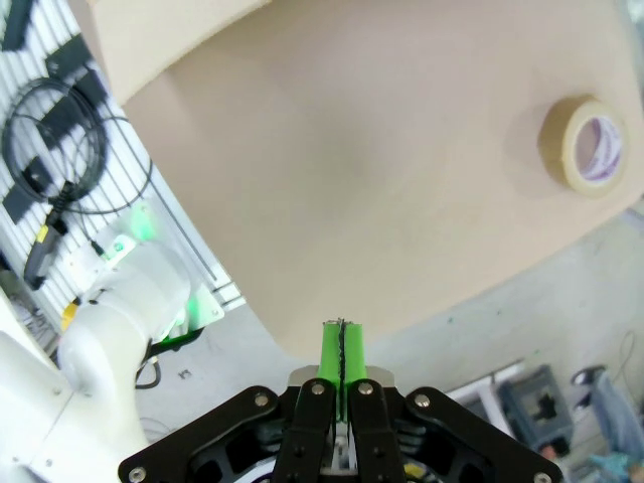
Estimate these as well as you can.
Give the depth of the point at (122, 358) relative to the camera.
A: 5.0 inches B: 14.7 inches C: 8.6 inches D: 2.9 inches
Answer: B: 14.7 inches
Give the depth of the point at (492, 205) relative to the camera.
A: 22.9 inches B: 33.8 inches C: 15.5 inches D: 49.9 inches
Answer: C: 15.5 inches
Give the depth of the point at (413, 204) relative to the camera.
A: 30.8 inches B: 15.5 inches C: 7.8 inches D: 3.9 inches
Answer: B: 15.5 inches
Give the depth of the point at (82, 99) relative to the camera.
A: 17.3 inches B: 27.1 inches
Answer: A: 17.3 inches
